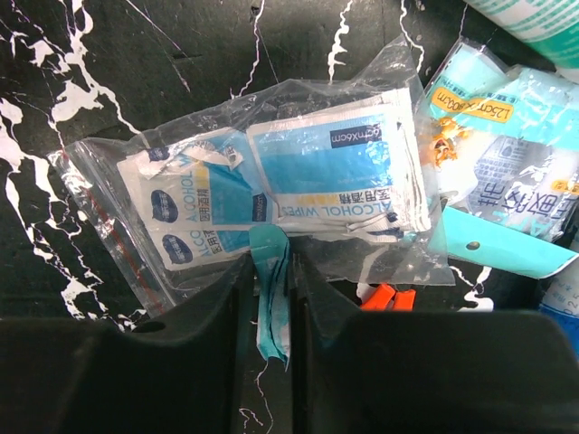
**Question:** Okay, how far behind pixel x=491, y=54 does pixel x=69, y=214 sit?
1) 38 millimeters
2) 10 millimeters
3) 19 millimeters
**Answer:** 1

**Question:** Okay, how far behind pixel x=362, y=411 does pixel x=201, y=83 sit?
1) 180 millimeters
2) 84 millimeters
**Answer:** 2

**Question:** Okay, how far behind pixel x=547, y=44 does pixel x=448, y=220 sit?
1) 35 millimeters
2) 25 millimeters
**Answer:** 1

**Question:** What's the depth of pixel x=104, y=53 in this frame?
1) 116 millimeters
2) 62 millimeters
**Answer:** 1

**Question:** From pixel x=362, y=411, how far is pixel x=448, y=220?
1) 185 millimeters
2) 333 millimeters
3) 103 millimeters
**Answer:** 3

